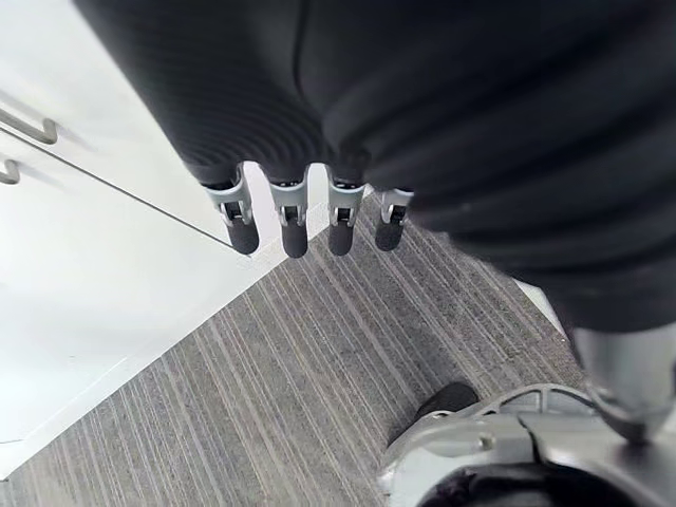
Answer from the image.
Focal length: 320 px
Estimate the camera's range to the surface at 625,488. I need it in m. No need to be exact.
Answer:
0.09 meters
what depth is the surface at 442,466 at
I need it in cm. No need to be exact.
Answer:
14 centimeters
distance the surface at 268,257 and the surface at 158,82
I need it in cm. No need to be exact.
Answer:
65 centimeters
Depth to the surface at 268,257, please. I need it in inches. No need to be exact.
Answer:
27 inches
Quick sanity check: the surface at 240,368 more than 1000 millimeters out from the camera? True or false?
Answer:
false
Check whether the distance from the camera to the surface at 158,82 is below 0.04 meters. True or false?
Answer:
false
